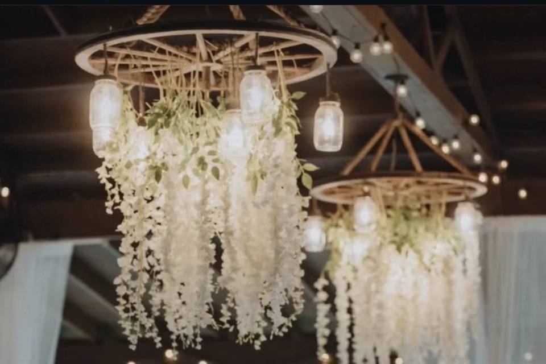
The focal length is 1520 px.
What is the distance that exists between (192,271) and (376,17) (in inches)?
94.8

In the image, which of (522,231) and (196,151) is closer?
(196,151)

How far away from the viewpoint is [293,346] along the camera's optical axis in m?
14.3

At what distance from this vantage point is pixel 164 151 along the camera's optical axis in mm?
5352

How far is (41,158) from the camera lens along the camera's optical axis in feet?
38.2

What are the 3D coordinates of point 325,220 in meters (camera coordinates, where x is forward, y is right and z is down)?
(9.59, 0.33, 0.24)

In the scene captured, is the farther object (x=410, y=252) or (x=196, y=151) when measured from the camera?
(x=410, y=252)

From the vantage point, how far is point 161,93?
546 cm

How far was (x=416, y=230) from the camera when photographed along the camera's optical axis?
9.24 meters

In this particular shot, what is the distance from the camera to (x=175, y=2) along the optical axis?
13.1 ft

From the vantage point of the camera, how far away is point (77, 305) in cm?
1476

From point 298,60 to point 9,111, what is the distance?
11.0 feet

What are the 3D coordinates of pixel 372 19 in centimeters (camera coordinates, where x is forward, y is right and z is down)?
(731, 48, -79)

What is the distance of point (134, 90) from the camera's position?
837cm

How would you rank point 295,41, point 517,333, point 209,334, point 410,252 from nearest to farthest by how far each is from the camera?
point 295,41, point 410,252, point 517,333, point 209,334

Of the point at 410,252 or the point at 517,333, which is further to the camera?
the point at 517,333

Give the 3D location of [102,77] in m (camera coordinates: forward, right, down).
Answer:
(5.22, -0.59, -0.36)

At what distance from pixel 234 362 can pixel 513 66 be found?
490cm

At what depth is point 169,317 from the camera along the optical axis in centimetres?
562

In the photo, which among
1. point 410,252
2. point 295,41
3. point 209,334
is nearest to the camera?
point 295,41

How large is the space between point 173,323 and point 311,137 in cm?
567

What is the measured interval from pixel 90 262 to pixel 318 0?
1018 centimetres

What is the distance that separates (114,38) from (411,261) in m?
4.72
